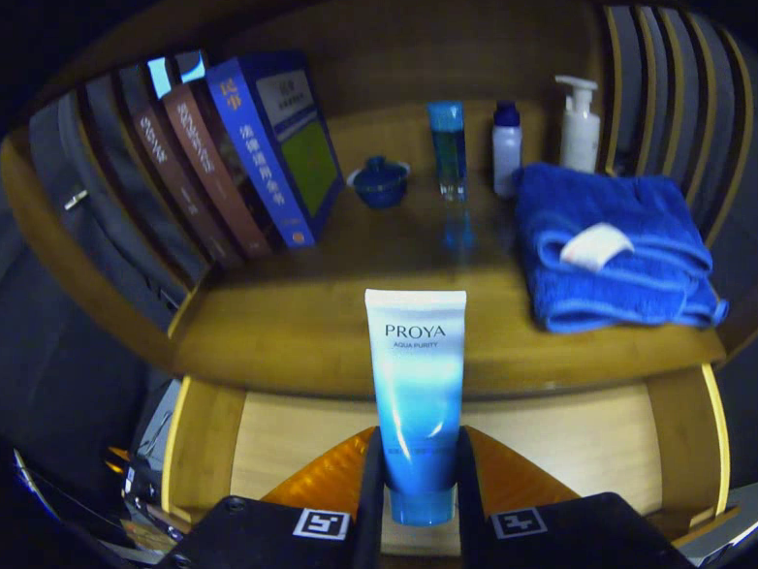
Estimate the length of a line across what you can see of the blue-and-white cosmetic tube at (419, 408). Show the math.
Real size: about 3.3 cm
Edge pixels: (377, 408), (460, 409)
Size in the image = sqrt((460 - 377)^2 + (409 - 408)^2) = 83 px
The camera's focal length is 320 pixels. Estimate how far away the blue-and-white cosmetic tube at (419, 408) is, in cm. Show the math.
Depth = focal length * real size / size in the image = 320 * 3.3 / 83 = 12.7 cm
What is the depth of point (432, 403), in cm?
11.8
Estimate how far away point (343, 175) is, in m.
0.415
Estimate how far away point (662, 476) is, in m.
0.203
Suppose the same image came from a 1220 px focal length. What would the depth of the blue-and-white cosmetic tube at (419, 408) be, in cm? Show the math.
Depth = focal length * real size / size in the image = 1220 * 3.3 / 83 = 48.5 cm
